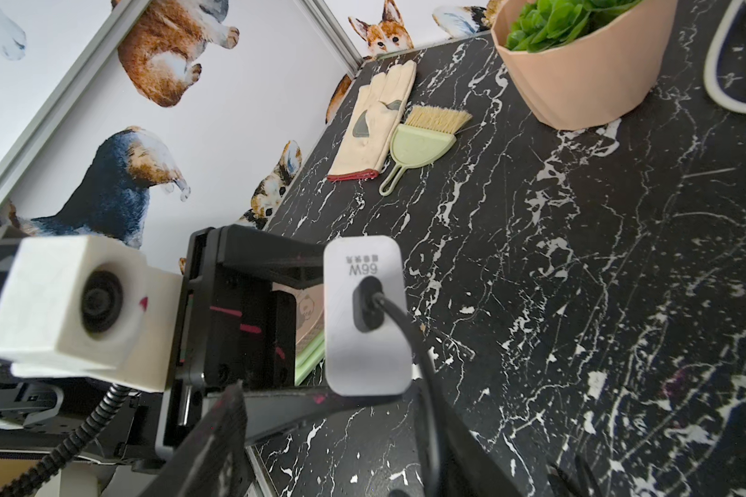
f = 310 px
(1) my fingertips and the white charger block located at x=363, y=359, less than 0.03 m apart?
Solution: Yep.
